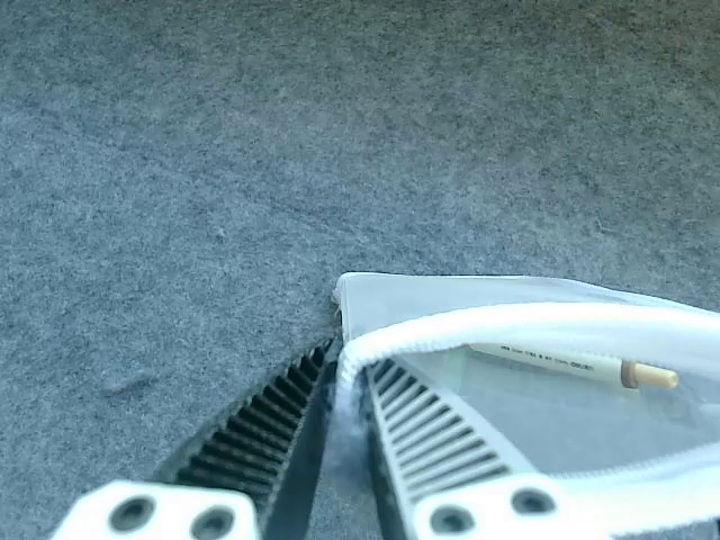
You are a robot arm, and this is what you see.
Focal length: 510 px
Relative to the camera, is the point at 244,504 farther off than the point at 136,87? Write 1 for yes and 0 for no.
0
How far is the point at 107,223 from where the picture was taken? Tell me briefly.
33.4 cm, roughly.
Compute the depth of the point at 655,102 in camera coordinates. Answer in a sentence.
That's 35.4 cm.
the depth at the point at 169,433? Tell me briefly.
Around 29.1 cm.
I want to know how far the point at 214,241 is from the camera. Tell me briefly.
About 32.8 cm from the camera.
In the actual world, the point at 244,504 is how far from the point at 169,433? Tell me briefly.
Roughly 24.3 cm.
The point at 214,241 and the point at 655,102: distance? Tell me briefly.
Estimated: 31.5 cm.
